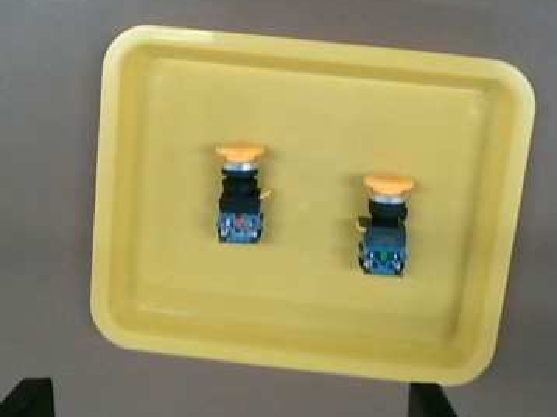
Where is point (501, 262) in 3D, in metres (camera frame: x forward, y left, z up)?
(0.476, -0.176, -0.042)

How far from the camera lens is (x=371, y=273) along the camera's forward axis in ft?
1.589

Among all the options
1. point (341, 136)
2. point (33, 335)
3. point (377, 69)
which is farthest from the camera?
point (33, 335)

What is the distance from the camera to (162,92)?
49.0cm

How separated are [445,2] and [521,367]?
314 millimetres

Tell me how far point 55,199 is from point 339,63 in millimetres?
267

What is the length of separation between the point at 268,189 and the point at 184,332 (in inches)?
5.53

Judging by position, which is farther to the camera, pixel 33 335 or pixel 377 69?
pixel 33 335

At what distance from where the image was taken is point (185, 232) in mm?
514

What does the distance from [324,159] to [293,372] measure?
0.623ft

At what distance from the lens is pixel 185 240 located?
51.5 centimetres

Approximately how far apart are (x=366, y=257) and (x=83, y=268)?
0.803ft

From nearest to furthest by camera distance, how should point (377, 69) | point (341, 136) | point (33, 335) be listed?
point (377, 69)
point (341, 136)
point (33, 335)

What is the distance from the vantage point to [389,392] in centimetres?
53.4

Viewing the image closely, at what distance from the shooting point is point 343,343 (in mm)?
517

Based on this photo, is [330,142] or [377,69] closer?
[377,69]

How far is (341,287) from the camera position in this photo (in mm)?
516

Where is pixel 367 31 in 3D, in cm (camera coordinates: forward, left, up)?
(47.2, -7.1, 14.0)

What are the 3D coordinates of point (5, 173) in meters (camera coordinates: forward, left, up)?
(0.513, 0.234, 0.030)

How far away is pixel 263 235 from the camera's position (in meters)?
0.511

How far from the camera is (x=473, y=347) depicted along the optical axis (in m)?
0.495

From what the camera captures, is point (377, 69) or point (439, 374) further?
point (439, 374)

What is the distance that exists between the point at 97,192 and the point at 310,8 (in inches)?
8.83
